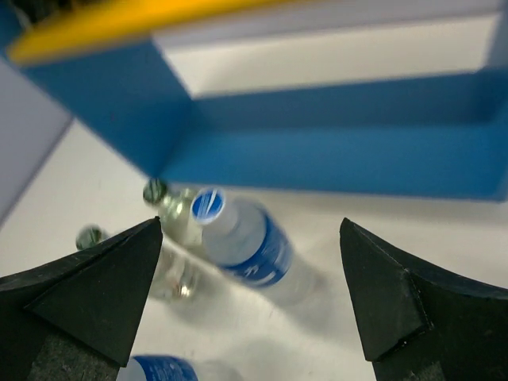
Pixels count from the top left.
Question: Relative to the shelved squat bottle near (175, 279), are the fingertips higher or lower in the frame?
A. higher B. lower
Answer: A.

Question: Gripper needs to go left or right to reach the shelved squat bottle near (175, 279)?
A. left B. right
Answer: A.

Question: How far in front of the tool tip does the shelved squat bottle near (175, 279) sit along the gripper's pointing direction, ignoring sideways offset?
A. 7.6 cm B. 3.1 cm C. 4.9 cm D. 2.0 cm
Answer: A.

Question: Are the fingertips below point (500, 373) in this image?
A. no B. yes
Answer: A.

